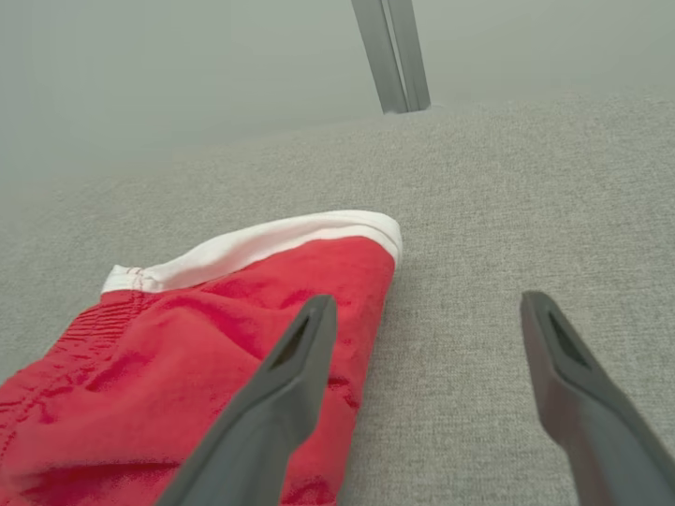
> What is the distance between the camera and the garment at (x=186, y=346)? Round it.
16 centimetres
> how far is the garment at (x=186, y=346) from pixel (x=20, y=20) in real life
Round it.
82 centimetres
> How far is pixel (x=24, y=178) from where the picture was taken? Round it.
99 centimetres
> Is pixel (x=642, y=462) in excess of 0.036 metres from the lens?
yes
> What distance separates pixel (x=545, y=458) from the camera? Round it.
15 centimetres
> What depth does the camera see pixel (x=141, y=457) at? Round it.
14 centimetres
